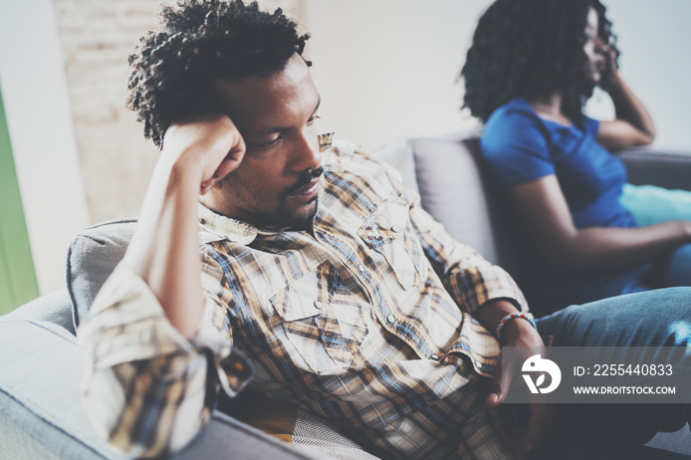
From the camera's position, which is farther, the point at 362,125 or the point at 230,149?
the point at 362,125

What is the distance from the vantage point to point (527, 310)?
1069 millimetres

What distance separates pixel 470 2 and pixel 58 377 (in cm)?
249

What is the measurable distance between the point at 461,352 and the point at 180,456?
1.76 ft

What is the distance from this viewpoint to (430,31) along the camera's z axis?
2.55m

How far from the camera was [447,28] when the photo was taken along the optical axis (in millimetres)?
2534

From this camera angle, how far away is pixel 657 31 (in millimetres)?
2073

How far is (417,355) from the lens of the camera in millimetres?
889

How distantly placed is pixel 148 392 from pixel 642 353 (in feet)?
2.82

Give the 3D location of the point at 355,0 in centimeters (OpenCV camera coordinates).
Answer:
(5, -118, 252)

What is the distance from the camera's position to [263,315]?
0.78 m

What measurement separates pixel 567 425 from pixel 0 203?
1.66m

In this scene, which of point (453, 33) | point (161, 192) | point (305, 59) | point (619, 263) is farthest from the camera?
point (453, 33)

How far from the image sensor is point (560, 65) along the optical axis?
1475mm

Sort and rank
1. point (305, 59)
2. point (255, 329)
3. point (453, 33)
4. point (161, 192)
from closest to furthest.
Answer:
point (161, 192), point (255, 329), point (305, 59), point (453, 33)

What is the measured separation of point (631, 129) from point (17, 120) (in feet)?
6.77

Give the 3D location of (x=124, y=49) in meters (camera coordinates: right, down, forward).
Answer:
(-0.95, -0.78, 2.11)

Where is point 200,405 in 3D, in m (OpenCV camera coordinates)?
(-0.17, 0.20, 0.56)

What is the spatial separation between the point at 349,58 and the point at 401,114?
0.41 meters

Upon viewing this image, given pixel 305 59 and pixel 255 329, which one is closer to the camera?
pixel 255 329

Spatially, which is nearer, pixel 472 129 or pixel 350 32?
pixel 472 129

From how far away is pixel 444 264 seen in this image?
1.10m

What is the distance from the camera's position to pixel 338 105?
2721 millimetres
